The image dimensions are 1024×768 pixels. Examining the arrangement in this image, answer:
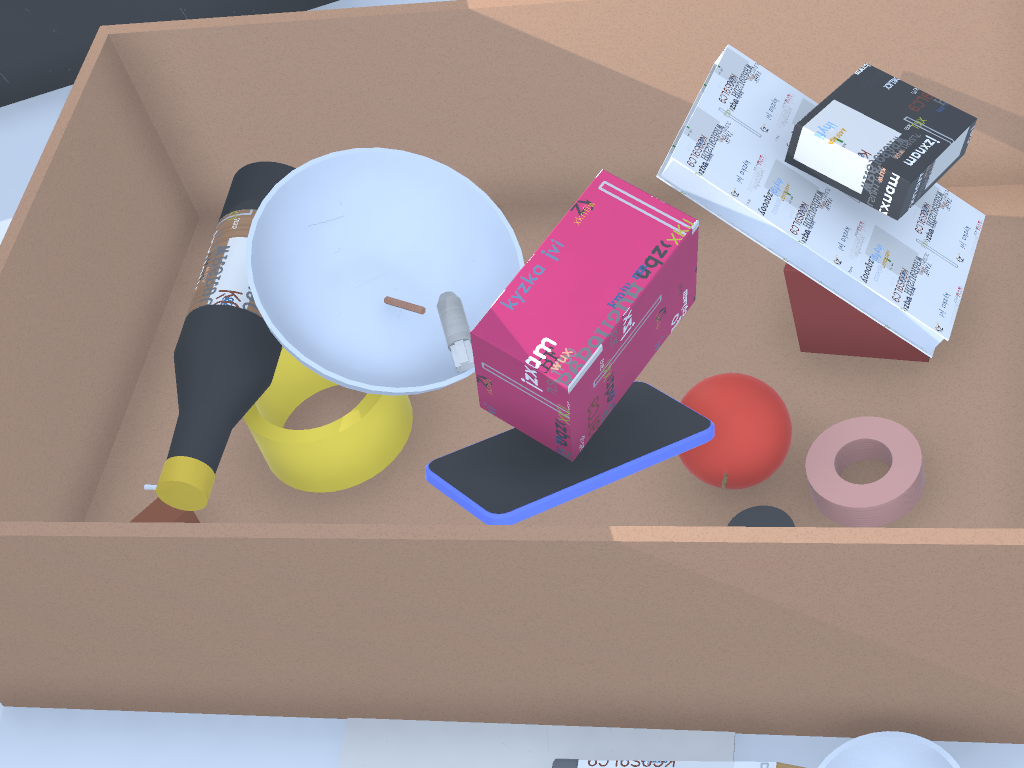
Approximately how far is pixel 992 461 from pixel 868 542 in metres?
0.24

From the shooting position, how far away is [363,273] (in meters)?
1.25

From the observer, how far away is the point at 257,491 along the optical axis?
4.199 ft

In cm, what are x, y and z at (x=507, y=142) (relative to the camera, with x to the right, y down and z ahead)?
(-0.3, -15.4, 134.6)

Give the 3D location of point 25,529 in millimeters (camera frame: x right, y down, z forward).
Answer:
(-248, 74, 1074)

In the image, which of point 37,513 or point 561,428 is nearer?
point 561,428

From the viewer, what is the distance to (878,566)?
3.133 ft

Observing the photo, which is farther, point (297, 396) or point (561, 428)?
point (297, 396)

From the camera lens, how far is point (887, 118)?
1144 millimetres

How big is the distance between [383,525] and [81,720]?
288 mm

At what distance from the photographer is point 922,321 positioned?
1117 mm

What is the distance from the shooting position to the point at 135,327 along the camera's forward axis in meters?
1.37

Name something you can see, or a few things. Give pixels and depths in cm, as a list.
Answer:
- plug (456,330): 118.3 cm

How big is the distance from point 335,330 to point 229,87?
21.9cm

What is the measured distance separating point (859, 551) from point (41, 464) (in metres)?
0.53

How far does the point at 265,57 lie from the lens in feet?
4.35

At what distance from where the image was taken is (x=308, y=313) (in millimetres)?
1226

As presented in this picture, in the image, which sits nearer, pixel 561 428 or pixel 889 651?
pixel 889 651
